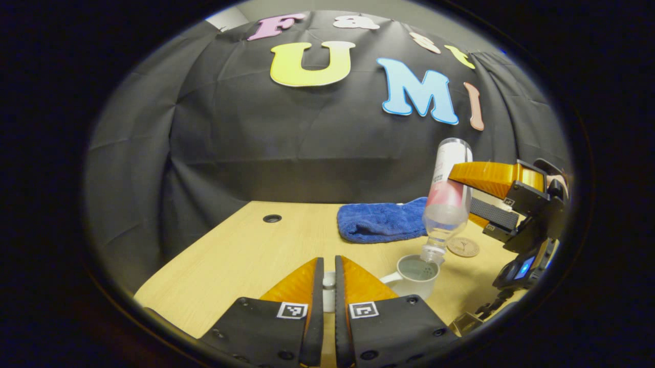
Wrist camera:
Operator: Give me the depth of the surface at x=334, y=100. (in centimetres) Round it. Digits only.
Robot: 51
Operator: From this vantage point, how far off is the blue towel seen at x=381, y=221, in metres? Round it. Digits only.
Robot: 0.41
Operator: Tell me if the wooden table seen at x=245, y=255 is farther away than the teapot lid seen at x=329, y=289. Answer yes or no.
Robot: yes
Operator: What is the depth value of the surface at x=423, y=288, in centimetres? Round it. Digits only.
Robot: 15
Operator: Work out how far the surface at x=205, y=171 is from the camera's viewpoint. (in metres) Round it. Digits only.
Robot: 0.53
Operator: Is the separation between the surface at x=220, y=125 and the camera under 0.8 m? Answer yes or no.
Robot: yes
